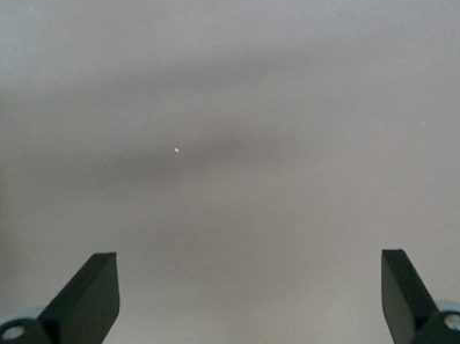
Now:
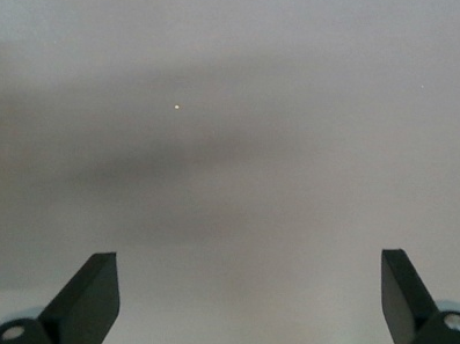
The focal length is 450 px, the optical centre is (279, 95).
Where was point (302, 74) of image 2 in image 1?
[302, 114]
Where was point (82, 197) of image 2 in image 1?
[84, 241]
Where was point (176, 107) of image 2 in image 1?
[176, 149]
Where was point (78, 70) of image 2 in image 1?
[76, 115]
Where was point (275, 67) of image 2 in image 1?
[274, 108]
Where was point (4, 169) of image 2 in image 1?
[4, 215]
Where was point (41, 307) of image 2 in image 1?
on the gripper
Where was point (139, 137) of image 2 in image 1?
[139, 180]
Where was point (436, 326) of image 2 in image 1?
on the gripper
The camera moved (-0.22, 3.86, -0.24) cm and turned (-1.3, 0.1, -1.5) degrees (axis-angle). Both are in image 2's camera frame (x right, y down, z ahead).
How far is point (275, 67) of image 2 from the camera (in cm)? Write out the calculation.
Match in image 1: (274, 108)
Lens distortion: small
Corrected for the turn = (274, 108) rotated by (1.3, -0.1, 1.5) degrees = (273, 98)
Disparity in y = 98 - 67 = 31 px
Pixels from centre = 98 - 95 = 3 px
Depth = (focal length * move down - pixels from centre * move ahead) / disparity = (450 * 3.86 - 3 * (-0.24)) / 31 = (1737 - (-0.72)) / 31 = 1737.72 / 31 = 56.1 cm
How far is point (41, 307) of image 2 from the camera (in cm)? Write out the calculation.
Match in image 1: it moves with the camera, so can't triangulate
Estimated depth ≈ 65.3 cm
